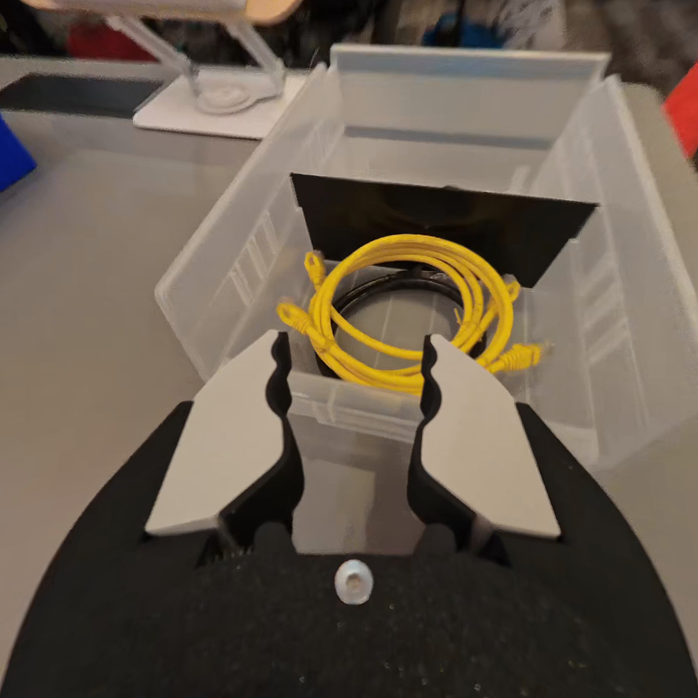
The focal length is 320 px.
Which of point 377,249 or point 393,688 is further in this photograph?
point 377,249

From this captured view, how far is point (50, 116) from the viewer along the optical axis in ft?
1.57

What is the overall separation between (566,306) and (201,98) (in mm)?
534

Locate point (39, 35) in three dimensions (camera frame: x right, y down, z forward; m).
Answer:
(-1.073, -1.088, 1.188)

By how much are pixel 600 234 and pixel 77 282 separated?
40.3cm

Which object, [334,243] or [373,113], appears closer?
[334,243]

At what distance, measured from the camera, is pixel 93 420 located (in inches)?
8.70

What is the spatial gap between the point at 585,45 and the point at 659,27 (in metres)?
0.63

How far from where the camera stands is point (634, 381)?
132 millimetres

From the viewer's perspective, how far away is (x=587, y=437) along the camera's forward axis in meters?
0.14

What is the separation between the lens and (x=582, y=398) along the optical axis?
0.528 ft

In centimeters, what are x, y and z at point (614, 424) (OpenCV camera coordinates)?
(11.8, 3.3, 13.7)

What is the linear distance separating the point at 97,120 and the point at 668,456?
71.0cm

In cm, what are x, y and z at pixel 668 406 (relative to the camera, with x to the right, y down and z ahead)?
(11.8, 2.1, 11.3)

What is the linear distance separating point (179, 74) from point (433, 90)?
468 millimetres

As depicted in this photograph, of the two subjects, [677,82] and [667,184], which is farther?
[677,82]

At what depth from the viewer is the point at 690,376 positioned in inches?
4.25

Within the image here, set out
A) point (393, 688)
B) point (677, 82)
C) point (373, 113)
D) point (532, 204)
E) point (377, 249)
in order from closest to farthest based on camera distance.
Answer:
point (393, 688)
point (532, 204)
point (377, 249)
point (373, 113)
point (677, 82)

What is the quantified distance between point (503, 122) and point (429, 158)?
6.9 centimetres

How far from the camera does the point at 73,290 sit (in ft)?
0.95

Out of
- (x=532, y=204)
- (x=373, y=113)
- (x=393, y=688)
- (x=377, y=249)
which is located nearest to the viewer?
(x=393, y=688)

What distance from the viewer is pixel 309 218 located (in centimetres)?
25.2

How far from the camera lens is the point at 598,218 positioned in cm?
18.8
